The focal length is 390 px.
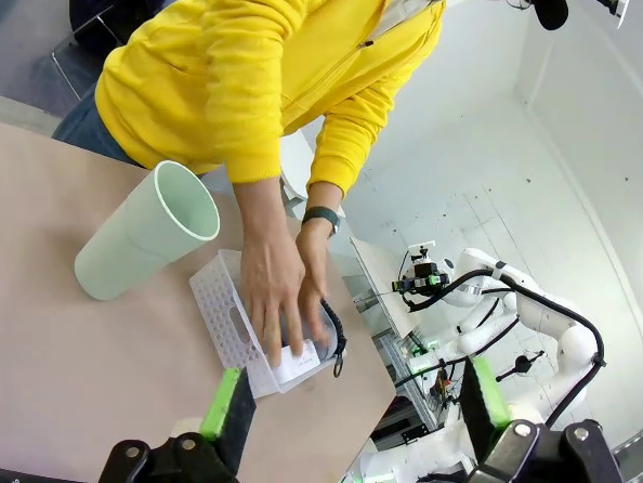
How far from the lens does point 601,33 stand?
151.6 centimetres

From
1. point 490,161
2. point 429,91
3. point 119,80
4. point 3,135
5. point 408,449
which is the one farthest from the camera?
point 490,161

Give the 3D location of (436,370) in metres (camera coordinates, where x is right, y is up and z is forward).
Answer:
(0.646, -0.723, 2.054)

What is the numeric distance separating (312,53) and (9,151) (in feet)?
1.62

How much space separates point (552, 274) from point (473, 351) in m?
1.39

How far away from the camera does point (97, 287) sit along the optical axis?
0.37m

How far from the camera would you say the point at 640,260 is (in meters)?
2.23

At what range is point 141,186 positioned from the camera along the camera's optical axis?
0.33m

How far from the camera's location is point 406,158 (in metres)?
3.52

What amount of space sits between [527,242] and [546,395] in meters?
2.51

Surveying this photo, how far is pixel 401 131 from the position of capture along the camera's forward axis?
10.387 ft

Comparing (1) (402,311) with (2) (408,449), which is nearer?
(2) (408,449)

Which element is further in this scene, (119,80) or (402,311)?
(402,311)

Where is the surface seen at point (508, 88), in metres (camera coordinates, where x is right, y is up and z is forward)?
(1.614, 1.341, 2.970)

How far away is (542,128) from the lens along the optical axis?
2.90m

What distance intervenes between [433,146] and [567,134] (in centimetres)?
123.8

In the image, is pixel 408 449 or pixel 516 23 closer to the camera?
pixel 408 449

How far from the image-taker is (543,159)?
293.9 cm

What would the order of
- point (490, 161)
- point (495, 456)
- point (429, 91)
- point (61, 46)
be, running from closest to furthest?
point (495, 456) → point (61, 46) → point (429, 91) → point (490, 161)

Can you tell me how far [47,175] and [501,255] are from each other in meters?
3.25

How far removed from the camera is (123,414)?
340mm

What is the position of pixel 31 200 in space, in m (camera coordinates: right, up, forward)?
(-0.327, 0.048, 0.358)

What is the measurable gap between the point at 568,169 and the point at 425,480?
2.87 metres
